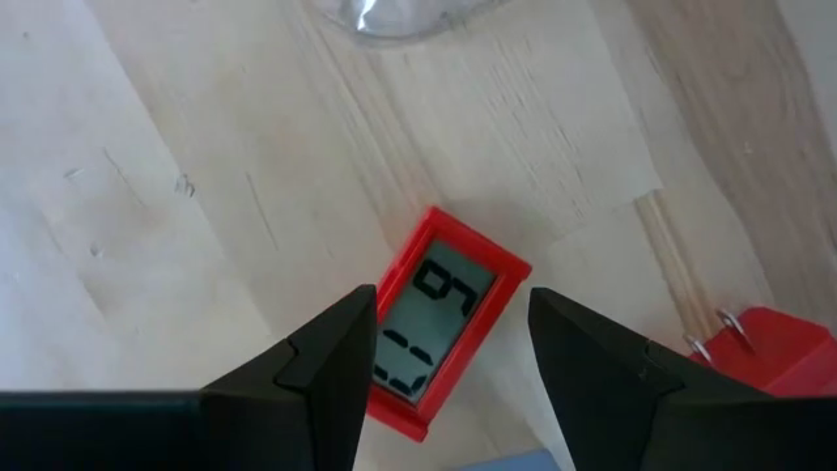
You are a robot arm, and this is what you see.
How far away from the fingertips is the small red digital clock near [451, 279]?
Distance from the claw tips to the small red digital clock near [451, 279] is estimated at 22 millimetres.
